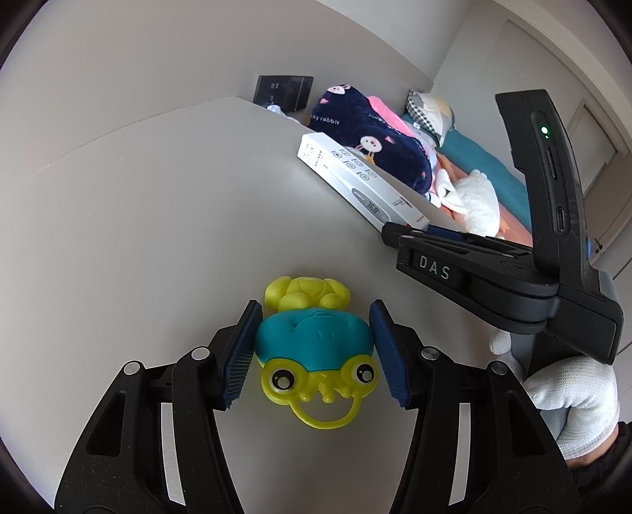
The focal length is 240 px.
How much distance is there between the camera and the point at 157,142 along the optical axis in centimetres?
19.8

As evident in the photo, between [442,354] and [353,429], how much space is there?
66 millimetres

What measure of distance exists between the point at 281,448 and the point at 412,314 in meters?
0.122

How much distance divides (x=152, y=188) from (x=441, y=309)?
25.0cm

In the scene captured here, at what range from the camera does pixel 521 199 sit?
1.310m

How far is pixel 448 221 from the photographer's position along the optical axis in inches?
10.33

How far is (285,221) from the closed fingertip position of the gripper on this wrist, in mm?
80

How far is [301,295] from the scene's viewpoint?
11.5 centimetres

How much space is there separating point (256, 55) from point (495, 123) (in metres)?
2.751

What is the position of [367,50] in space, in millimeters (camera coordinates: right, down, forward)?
(152, -614, 540)

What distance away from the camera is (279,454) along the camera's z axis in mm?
83

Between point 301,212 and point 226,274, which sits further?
point 301,212

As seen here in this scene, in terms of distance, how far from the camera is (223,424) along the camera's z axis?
0.278 feet

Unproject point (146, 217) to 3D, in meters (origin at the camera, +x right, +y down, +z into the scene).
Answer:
(-0.120, -0.024, 0.141)

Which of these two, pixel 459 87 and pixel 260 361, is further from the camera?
pixel 459 87

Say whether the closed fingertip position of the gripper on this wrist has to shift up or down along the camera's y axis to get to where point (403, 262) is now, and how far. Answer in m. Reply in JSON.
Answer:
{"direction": "up", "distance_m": 0.030}

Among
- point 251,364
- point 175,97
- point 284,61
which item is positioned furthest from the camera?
point 284,61

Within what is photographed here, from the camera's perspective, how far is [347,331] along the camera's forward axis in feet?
0.324

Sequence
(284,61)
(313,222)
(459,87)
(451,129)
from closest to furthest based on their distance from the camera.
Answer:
1. (313,222)
2. (284,61)
3. (451,129)
4. (459,87)

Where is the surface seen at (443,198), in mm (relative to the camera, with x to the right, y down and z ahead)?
(476, -203, 817)

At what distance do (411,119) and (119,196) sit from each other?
177.5 cm

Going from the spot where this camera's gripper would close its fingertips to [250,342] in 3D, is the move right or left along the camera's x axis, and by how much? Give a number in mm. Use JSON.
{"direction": "left", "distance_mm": 28}

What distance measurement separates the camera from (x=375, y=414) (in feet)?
0.354

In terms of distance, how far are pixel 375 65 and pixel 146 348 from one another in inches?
37.21

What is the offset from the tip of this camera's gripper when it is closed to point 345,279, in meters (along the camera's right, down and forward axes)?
(0.019, -0.017, 0.031)

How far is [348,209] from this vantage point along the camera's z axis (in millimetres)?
213
